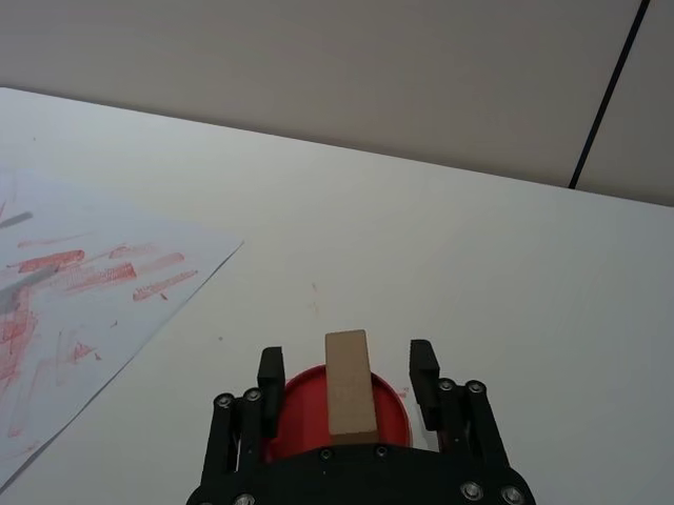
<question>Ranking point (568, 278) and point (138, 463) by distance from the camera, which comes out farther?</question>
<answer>point (568, 278)</answer>
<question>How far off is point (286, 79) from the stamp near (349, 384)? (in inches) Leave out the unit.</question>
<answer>12.1</answer>
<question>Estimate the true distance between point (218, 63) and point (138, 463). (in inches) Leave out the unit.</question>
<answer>13.6</answer>
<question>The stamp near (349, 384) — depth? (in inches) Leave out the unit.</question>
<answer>6.0</answer>
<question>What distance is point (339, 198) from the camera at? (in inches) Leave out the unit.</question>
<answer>13.3</answer>
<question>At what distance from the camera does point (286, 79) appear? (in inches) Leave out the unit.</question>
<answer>14.8</answer>
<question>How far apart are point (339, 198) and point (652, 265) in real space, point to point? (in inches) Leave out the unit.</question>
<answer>8.8</answer>
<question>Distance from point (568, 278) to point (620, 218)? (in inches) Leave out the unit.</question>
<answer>3.1</answer>
